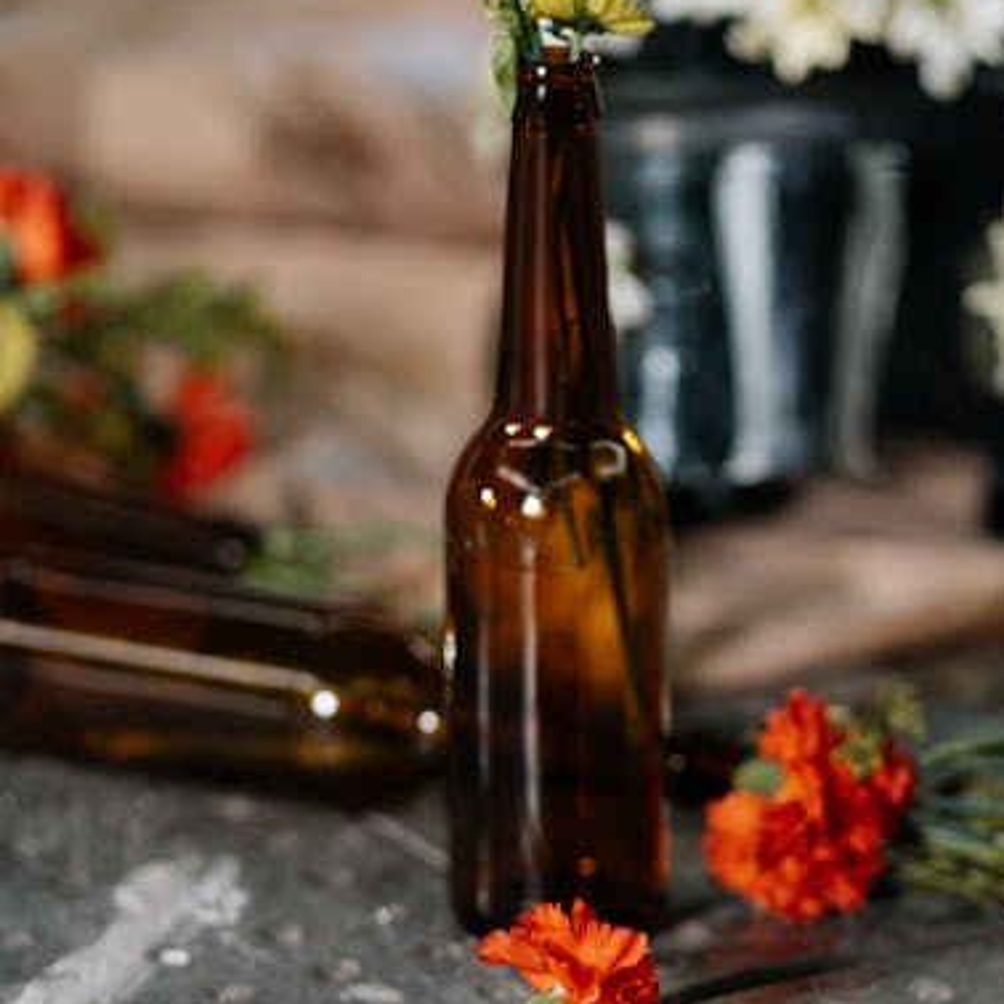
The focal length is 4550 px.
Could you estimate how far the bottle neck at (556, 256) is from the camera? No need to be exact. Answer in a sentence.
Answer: The estimated depth of the bottle neck at (556, 256) from the camera is 1.2 m.
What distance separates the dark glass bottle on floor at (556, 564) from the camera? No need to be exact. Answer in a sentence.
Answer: The dark glass bottle on floor at (556, 564) sits 1.2 m from the camera.
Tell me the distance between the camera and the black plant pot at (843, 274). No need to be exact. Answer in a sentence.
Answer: The black plant pot at (843, 274) lies at roughly 1.6 m from the camera.
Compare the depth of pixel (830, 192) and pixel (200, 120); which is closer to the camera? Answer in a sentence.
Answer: In the comparison between pixel (830, 192) and pixel (200, 120), the closer to the camera is pixel (830, 192).
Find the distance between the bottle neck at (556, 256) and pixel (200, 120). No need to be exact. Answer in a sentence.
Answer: As the crow flies, the bottle neck at (556, 256) to pixel (200, 120) is 0.8 m.
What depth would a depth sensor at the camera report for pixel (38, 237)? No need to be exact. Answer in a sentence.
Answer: In this image, the depth of pixel (38, 237) is roughly 1.6 m.
